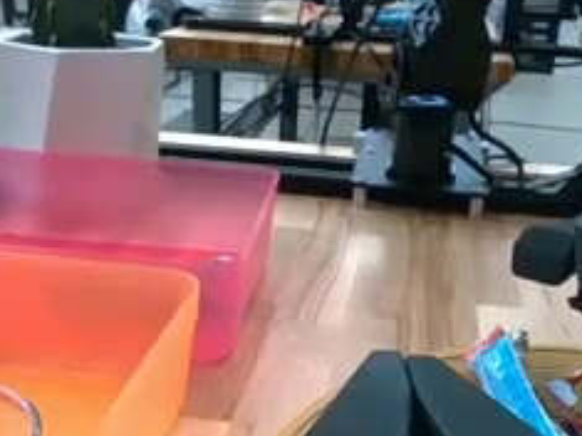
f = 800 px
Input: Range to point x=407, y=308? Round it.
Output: 0.54 m
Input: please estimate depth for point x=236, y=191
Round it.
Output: 0.61 m
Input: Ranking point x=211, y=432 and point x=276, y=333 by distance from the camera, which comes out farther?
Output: point x=276, y=333
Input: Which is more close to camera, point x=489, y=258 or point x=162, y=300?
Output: point x=162, y=300
